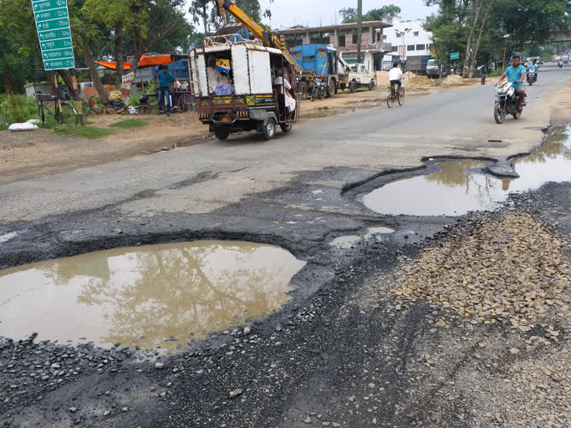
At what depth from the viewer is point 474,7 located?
52481mm

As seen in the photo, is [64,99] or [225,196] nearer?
[225,196]

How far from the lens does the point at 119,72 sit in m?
24.9

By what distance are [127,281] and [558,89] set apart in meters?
26.6

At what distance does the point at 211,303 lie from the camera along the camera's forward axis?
3.48m

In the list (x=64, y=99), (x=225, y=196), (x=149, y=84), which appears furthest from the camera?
(x=149, y=84)

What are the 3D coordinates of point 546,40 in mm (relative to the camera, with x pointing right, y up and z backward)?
(35081, 23327, -58873)

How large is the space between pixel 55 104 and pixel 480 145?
12.8 meters

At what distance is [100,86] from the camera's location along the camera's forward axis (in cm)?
1858

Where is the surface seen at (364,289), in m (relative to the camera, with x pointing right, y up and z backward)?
(0.61, -0.58, -3.37)

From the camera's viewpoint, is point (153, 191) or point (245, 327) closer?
point (245, 327)

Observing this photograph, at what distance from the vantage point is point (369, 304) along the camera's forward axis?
124 inches

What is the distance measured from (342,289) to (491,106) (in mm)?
15957

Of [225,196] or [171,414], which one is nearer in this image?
[171,414]

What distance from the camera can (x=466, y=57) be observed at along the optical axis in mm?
44577

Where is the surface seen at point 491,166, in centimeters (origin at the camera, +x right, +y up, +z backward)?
(340, 78, -723)

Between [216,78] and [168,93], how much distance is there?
6202 mm

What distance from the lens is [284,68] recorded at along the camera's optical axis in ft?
39.5

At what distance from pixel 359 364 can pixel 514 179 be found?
16.9 feet

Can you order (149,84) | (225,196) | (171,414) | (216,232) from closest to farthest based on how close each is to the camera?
(171,414), (216,232), (225,196), (149,84)

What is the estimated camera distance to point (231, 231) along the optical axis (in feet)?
15.6

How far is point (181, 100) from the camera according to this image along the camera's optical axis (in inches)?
728

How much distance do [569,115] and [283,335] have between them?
14.2 meters
